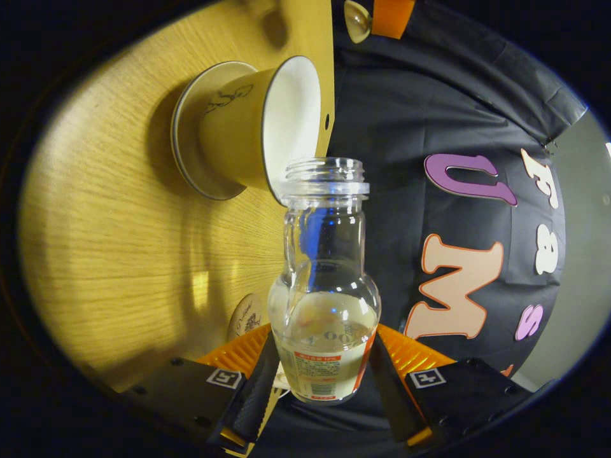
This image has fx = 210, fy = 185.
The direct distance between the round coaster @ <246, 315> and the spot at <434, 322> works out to 0.55 m.
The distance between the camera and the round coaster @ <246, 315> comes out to 0.19 m.
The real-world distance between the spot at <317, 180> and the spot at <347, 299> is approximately 0.06 m.
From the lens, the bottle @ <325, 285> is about 0.08 m away.
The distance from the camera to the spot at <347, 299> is 0.08 m.
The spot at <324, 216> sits 0.08 m from the camera.
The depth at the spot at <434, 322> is 0.45 m.
